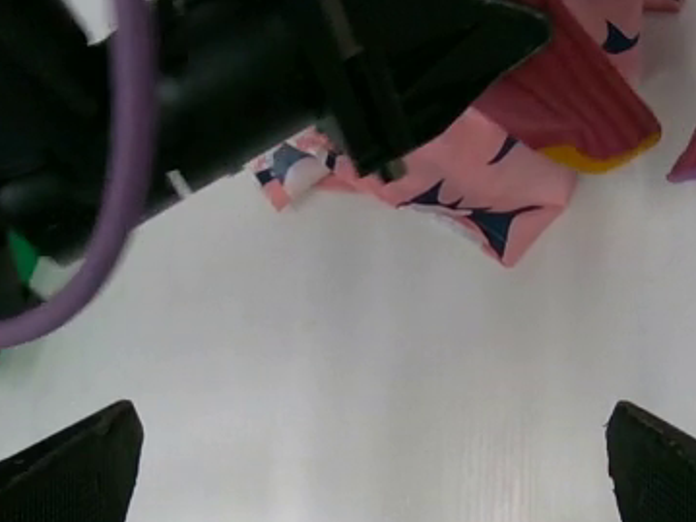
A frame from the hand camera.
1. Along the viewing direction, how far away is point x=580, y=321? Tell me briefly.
About 44.5 centimeters.
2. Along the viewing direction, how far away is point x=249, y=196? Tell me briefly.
About 56.0 centimeters.
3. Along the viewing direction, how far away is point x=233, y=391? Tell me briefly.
About 52.5 centimeters.
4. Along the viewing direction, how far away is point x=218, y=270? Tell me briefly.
About 55.5 centimeters.
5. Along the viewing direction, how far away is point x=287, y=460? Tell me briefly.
About 49.7 centimeters.
